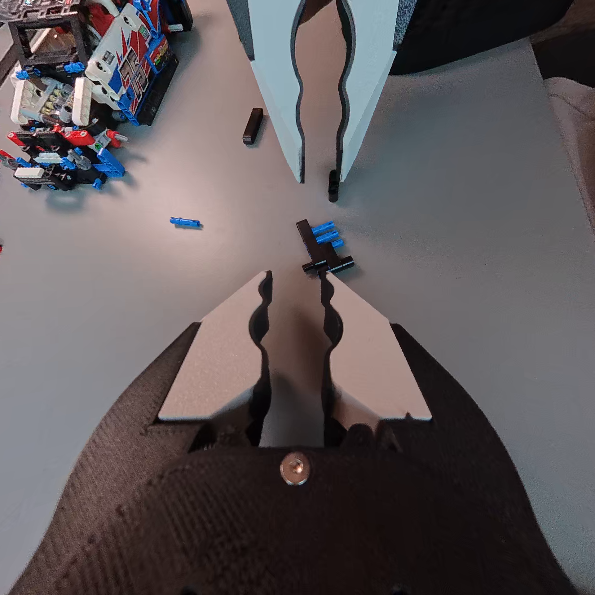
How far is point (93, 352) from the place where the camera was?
0.570 feet

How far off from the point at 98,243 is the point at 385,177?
0.24m

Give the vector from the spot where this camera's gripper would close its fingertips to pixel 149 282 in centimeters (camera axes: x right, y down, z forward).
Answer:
(-11.1, 0.3, 3.4)

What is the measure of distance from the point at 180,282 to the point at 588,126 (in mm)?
318

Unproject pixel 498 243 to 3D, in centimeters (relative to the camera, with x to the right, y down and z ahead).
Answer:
(12.8, -3.5, 15.8)

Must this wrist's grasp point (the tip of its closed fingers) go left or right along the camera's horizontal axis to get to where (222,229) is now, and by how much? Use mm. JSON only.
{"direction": "left", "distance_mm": 59}

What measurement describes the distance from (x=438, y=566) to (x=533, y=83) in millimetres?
307

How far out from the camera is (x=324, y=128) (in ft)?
0.70

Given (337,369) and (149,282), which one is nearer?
(337,369)

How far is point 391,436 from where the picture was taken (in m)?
0.06

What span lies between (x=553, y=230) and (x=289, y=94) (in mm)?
177

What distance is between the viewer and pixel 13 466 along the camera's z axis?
0.508 feet

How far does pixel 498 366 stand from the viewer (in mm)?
136

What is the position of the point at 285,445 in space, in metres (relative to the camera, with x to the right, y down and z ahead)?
(-0.007, 0.082, 0.139)

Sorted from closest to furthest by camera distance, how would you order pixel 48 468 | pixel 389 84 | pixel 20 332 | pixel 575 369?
1. pixel 575 369
2. pixel 48 468
3. pixel 20 332
4. pixel 389 84

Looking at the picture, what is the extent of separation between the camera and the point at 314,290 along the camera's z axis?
0.17 m

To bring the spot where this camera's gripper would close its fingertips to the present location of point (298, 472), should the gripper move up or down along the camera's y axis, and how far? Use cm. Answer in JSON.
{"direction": "down", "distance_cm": 5.1}

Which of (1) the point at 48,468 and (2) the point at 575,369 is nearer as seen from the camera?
(2) the point at 575,369

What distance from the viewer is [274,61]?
123 mm

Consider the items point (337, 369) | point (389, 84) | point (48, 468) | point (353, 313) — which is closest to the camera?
point (337, 369)

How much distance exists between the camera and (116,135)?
22.2cm

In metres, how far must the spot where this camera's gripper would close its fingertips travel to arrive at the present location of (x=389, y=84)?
0.20

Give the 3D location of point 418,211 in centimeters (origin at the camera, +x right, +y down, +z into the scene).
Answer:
(8.4, -6.0, 17.4)

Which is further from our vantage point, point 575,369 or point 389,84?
point 389,84

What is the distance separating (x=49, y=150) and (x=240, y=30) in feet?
0.73

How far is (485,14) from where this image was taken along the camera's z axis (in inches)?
7.93

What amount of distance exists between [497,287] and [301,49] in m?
0.29
